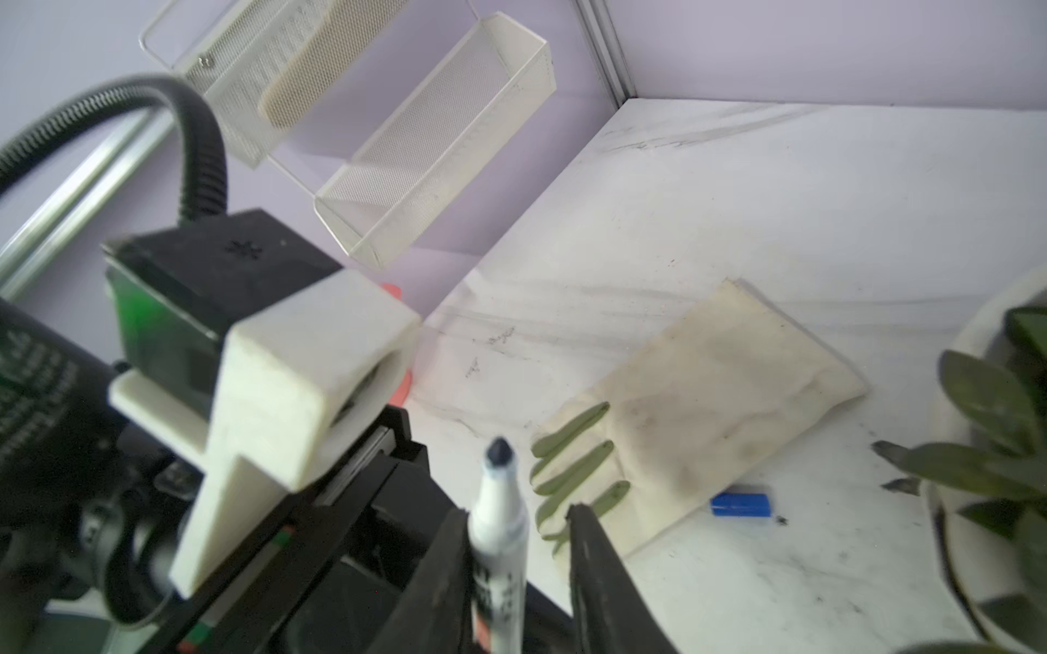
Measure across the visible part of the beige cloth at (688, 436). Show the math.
Real size: about 12.5 cm
Opposite edges: (632, 356), (724, 488)
Size in pixels = sqrt((724 - 632)^2 + (488 - 356)^2) = 161 px
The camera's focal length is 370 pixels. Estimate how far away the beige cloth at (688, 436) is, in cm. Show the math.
Depth = focal length * real size / size in pixels = 370 * 12.5 / 161 = 28.7 cm
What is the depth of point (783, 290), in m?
0.307
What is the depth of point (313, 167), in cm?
49.3
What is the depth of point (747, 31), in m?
0.416
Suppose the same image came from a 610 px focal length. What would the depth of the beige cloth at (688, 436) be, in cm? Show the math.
Depth = focal length * real size / size in pixels = 610 * 12.5 / 161 = 47.4 cm
